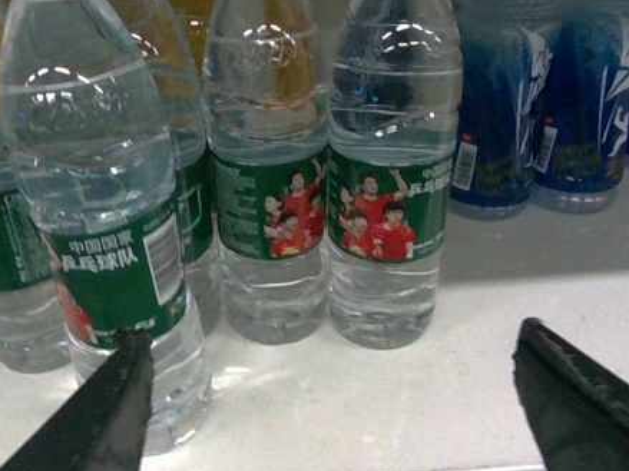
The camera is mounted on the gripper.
[request] So how far away from us is the white shelf at [378, 445] in this picture?
[reply] 278 millimeters from the camera.
[request] So how far away from us is the spot at pixel [535, 33] in this picture?
[reply] 383 millimeters from the camera.
[request] So how far away from us is the spot at pixel [156, 279] in this picture?
[reply] 221 millimeters from the camera.
